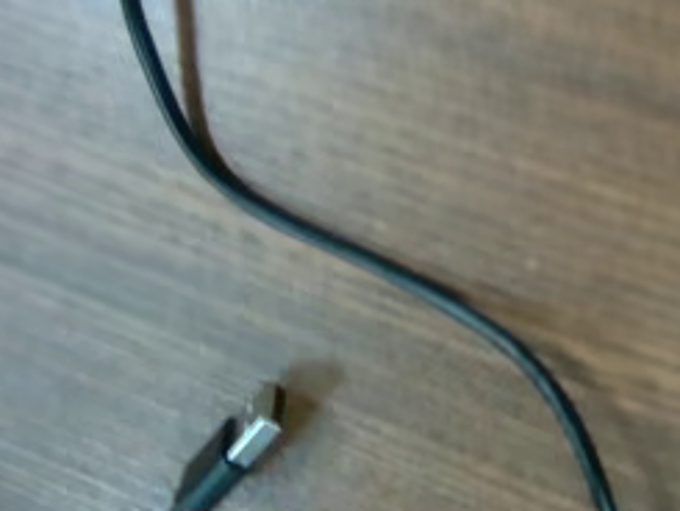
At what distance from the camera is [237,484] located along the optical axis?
183 mm

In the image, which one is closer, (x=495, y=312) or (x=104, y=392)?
(x=495, y=312)

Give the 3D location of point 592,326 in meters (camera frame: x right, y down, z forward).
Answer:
(0.046, 0.013, 0.157)

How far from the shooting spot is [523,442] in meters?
0.166

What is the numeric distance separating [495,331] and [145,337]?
0.243 feet

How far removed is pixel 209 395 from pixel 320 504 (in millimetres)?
32

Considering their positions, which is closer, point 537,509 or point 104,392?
point 537,509

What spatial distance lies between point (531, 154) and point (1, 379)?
0.127m

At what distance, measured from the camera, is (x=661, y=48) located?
14.6 centimetres

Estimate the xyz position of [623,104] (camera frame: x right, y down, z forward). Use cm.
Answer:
(4.8, -2.6, 14.9)

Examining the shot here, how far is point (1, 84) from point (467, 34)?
0.319 ft

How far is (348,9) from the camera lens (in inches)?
6.53

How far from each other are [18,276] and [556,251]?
0.114m

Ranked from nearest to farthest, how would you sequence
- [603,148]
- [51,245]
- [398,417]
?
[603,148]
[398,417]
[51,245]

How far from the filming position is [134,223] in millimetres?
190

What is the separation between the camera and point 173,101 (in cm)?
18.1

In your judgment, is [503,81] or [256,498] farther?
[256,498]

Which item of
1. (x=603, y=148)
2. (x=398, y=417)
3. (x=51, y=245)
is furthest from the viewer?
(x=51, y=245)

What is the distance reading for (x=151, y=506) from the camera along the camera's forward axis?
0.201 m

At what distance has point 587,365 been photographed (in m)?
0.159

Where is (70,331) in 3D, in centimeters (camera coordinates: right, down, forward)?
(-5.5, 1.6, 20.1)

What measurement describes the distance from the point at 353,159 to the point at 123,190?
0.049m

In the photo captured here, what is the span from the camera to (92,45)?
7.36 inches
